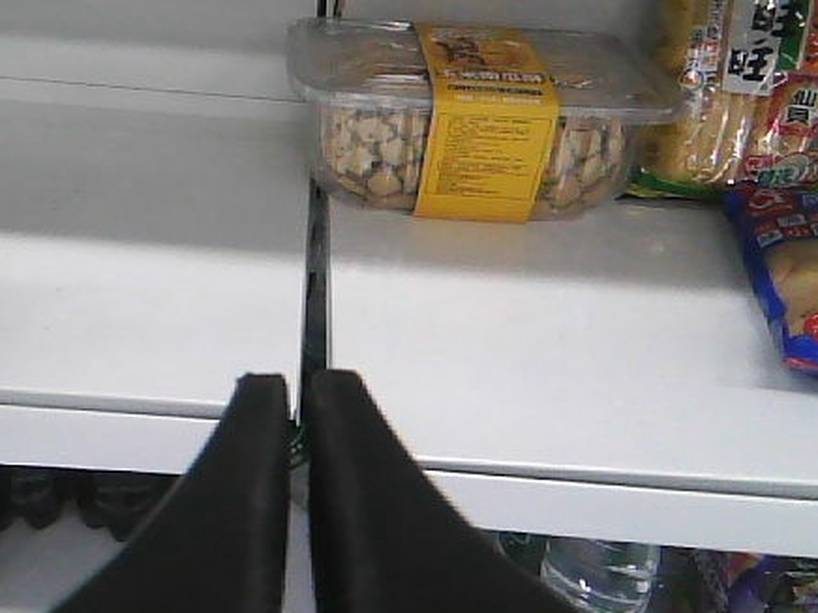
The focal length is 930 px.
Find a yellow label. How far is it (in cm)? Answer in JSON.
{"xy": [494, 119], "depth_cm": 53.3}
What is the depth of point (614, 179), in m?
0.577
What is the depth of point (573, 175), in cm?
56.6
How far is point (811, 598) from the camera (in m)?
0.543
